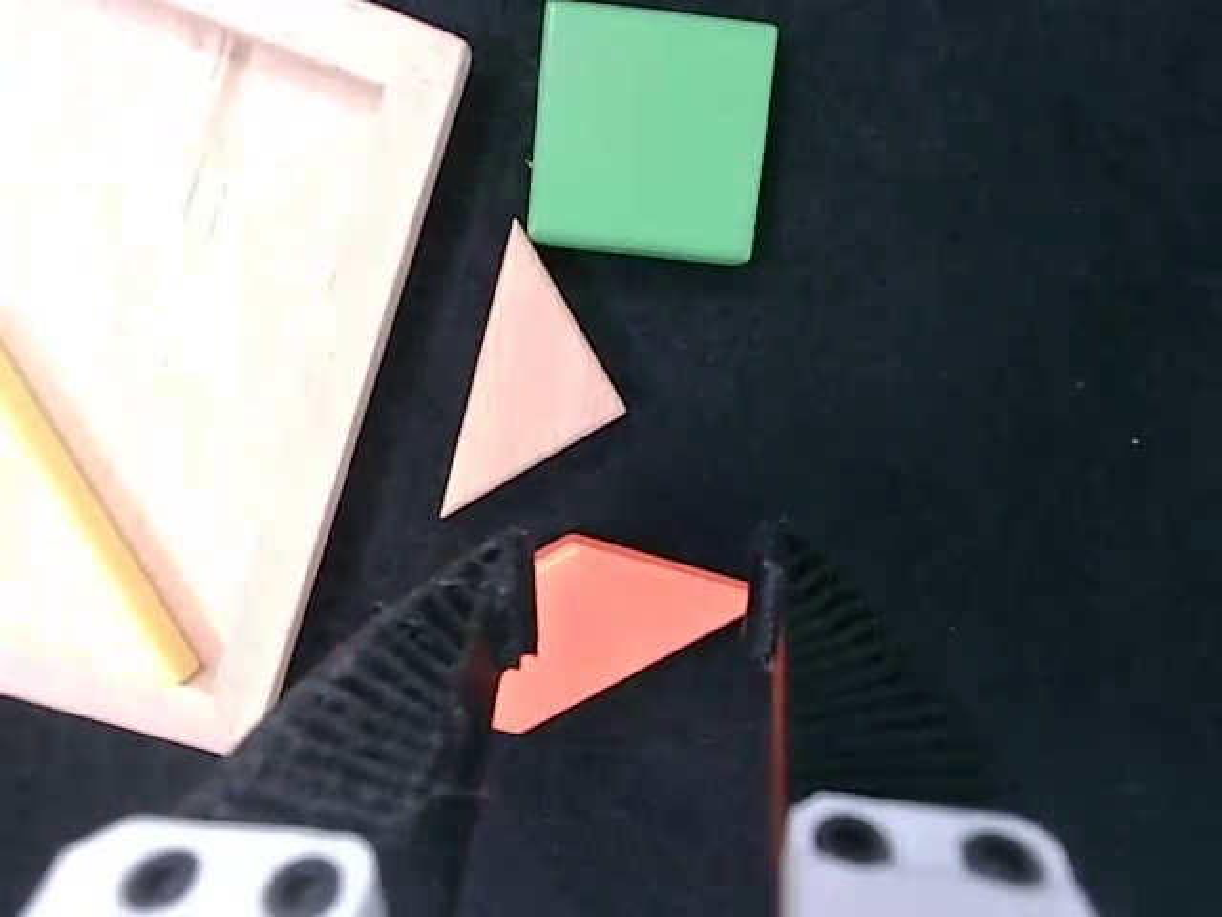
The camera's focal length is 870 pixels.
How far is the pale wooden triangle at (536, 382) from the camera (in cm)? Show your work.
Real size ≈ 2.4 cm
Edges: (476, 368), (623, 404)
Apparent size = √((623 - 476)² + (404 - 368)²) = 151 px
Depth = focal length · real size / apparent size = 870 · 2.4 / 151 = 13.8 cm
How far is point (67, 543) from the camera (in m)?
0.14
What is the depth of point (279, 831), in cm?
7.8
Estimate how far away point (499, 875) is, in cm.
16.0
